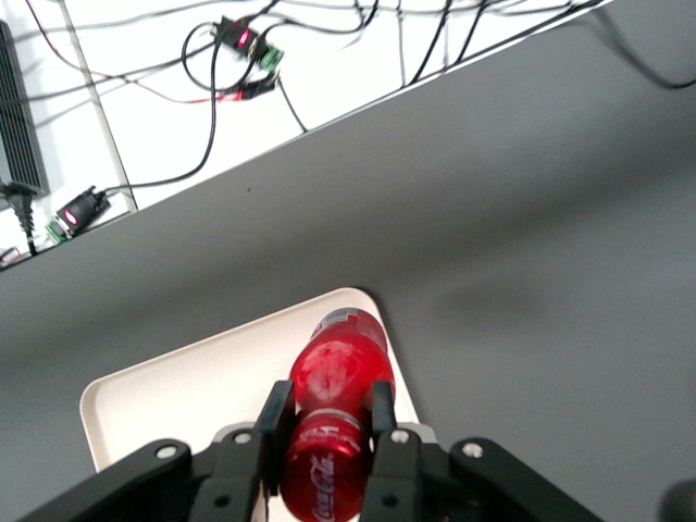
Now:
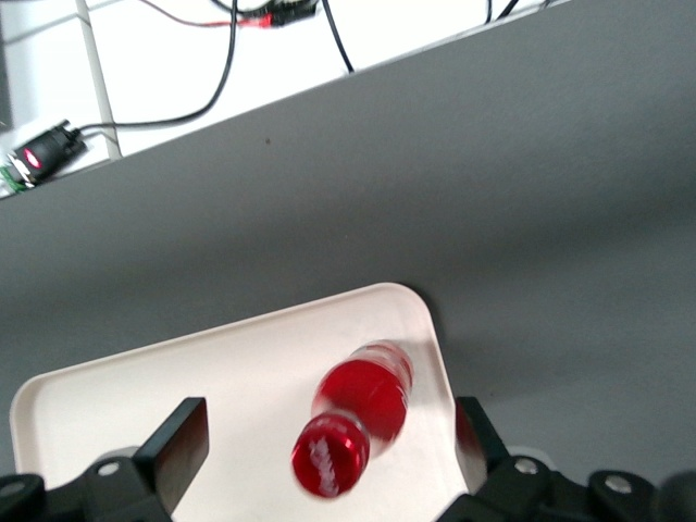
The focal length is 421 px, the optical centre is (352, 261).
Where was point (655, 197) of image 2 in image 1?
[529, 209]
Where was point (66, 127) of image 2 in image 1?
[94, 191]
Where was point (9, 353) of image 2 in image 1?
[71, 366]
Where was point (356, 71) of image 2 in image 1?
[308, 131]
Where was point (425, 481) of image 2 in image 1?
hidden
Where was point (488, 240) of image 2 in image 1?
[415, 250]
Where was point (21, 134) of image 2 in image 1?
[56, 197]
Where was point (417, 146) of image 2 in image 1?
[358, 185]
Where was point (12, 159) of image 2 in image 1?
[55, 219]
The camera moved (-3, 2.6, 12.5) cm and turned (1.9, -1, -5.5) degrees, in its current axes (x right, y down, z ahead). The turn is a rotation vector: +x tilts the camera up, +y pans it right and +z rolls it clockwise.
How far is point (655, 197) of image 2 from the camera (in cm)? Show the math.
Same point in image 1: (529, 209)
Lens distortion: small
Without the rotation = (529, 209) rotated by (-1.9, 1, 5.5) degrees = (541, 240)
Shift in x = 541 - 655 = -114 px
Pixels from centre = 541 - 352 = 189 px
Depth = (focal length * move right - pixels from centre * move ahead) / shift = (421 * (-3) - 189 * 12.5) / (-114) = (-1263 - 2362.5) / (-114) = -3625.5 / (-114) = 31.8 cm
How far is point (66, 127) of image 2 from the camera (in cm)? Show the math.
Same point in image 1: (94, 191)
Lens distortion: small
Without the rotation = (94, 191) rotated by (-1.9, 1, 5.5) degrees = (113, 182)
Shift in y = 182 - 127 = 55 px
Pixels from centre = 182 - 261 = -79 px
Depth = (focal length * move down - pixels from centre * move ahead) / shift = (421 * 2.6 - (-79) * 12.5) / 55 = (1094.6 - (-987.5)) / 55 = 2082.1 / 55 = 37.9 cm
